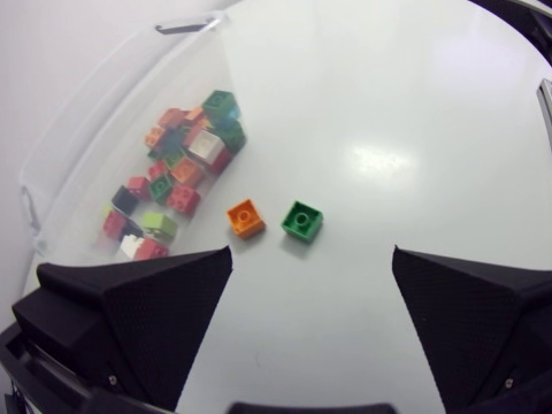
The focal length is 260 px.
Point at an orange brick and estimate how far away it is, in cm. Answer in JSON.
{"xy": [246, 222], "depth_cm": 27.0}
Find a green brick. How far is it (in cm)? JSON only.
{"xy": [303, 222], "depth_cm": 27.3}
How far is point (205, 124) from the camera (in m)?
0.263
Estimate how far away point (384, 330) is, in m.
0.215
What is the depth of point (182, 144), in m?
0.240
